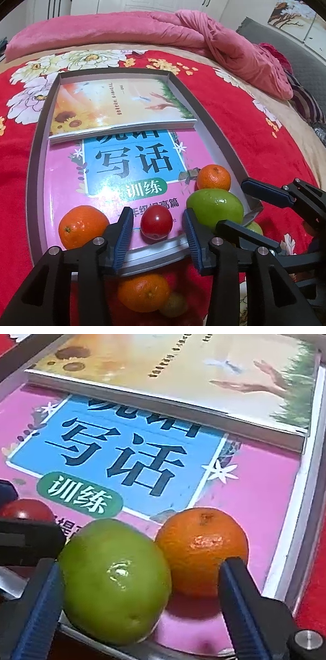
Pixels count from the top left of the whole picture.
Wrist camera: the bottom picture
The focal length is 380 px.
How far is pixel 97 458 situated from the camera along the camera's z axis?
21.4 centimetres

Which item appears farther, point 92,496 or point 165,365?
point 165,365

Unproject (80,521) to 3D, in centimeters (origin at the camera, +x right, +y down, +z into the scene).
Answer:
(-4.1, 1.2, 18.5)

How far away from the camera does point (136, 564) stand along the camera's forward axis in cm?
12.1

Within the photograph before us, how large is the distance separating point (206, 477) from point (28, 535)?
106 mm

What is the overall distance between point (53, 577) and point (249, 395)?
0.181 m

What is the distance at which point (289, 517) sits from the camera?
185 millimetres

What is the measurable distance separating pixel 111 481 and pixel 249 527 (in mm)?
76

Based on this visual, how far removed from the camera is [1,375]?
0.811 ft

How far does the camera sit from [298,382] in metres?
0.253

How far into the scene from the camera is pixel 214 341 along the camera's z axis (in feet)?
0.952

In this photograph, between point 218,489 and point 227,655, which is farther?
point 218,489

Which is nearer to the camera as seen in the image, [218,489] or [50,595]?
[50,595]

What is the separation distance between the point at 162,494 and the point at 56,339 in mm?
182

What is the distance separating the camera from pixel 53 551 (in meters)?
0.142

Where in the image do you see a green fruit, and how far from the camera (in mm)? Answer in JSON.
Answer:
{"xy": [114, 580], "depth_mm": 116}

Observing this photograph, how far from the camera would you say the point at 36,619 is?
0.278 feet

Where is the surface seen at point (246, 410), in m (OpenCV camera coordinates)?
(0.051, -0.052, 0.223)
